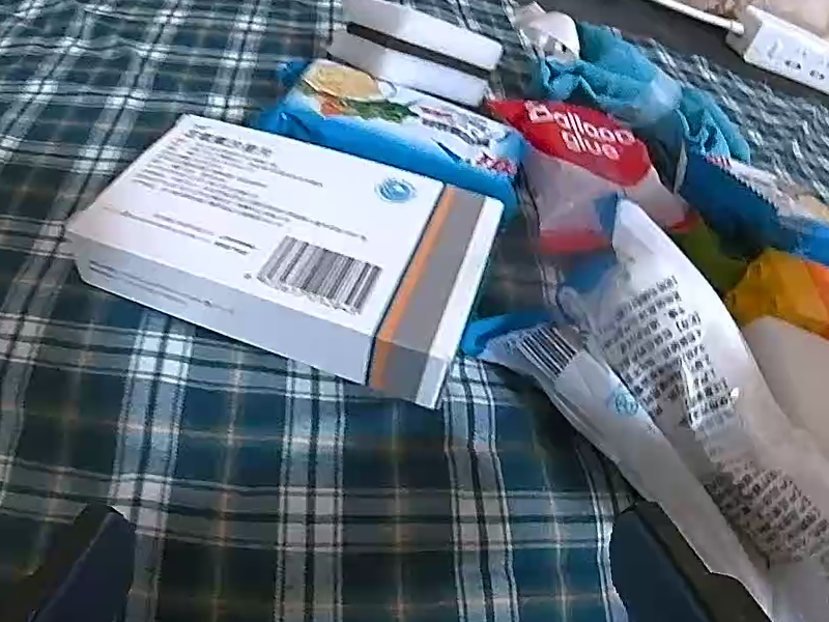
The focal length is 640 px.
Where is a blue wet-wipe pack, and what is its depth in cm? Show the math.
Location: (334, 105)
Endpoints: (287, 91), (517, 171)
Span in the image = √((517 − 287)² + (171 − 91)²) = 244 px
True span ≈ 8.0 cm
Depth = focal length × true span ÷ span in the image = 640 × 8.0 ÷ 244 = 21.0 cm
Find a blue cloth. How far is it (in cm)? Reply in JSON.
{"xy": [617, 77], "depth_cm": 23.9}
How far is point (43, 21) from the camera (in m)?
0.244
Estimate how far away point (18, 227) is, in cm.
16.7
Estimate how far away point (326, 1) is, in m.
0.302
